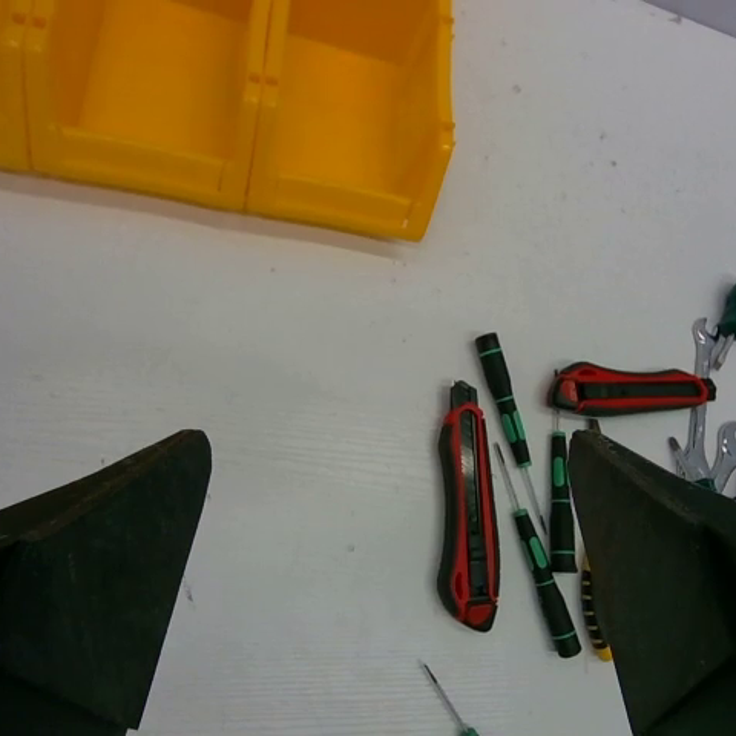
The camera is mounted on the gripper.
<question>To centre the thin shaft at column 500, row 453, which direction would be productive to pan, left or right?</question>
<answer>Right</answer>
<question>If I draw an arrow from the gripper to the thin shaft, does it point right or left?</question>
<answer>Right</answer>
